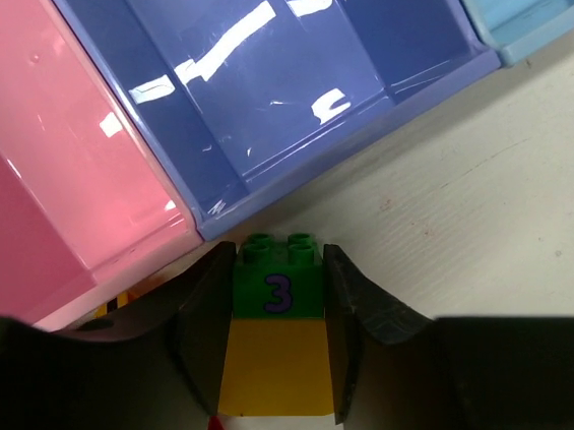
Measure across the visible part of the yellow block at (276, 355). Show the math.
True size ≈ 3.4 cm
Opposite edges: (276, 319), (276, 415)
Apparent size = 415 - 319 = 96 px
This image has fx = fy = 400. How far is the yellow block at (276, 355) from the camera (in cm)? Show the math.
Depth = focal length · true size / apparent size = 400 · 3.4 / 96 = 14.2 cm
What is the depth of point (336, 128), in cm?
15.6
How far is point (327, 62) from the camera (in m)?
0.152
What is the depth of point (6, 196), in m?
0.145
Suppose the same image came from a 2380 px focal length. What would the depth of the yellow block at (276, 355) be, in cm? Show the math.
Depth = focal length · true size / apparent size = 2380 · 3.4 / 96 = 84.3 cm
